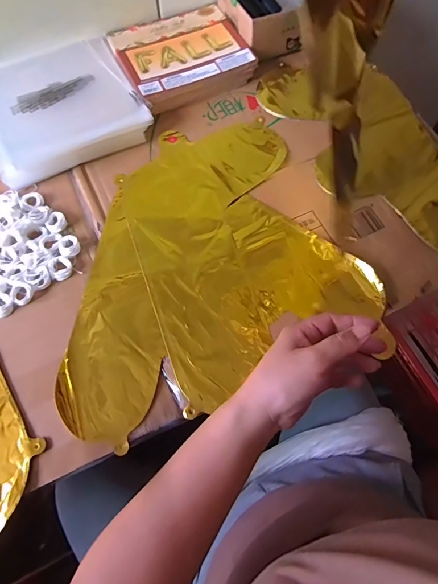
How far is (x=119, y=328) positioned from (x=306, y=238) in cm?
26.5

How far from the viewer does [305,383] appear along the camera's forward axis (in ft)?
0.957

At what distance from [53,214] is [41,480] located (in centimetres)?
32.8

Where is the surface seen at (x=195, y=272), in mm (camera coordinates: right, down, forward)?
(-29, -25, 477)

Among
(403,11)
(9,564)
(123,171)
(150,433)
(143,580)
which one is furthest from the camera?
(403,11)

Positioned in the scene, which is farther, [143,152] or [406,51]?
[406,51]

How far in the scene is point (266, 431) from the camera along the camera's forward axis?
12.05 inches

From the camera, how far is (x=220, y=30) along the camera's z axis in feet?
2.037

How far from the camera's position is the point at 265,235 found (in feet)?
1.645

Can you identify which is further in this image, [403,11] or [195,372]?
[403,11]

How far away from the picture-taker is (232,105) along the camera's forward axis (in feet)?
1.974

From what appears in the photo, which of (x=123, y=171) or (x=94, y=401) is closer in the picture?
(x=94, y=401)

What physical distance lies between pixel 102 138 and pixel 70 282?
22.6cm

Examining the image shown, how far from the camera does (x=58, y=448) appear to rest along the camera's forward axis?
40.3 cm

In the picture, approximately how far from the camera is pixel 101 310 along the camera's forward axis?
1.510ft

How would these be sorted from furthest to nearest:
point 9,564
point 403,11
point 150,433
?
point 403,11 → point 9,564 → point 150,433

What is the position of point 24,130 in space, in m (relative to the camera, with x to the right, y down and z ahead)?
(-0.280, -0.232, 0.539)

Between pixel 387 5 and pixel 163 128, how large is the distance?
354 mm

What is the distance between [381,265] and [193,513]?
37.3 cm

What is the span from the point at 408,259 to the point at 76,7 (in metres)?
0.710

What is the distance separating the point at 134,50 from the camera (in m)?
0.602

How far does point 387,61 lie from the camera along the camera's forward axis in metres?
1.263

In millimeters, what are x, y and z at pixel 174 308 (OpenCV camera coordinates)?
(-54, 21, 459)
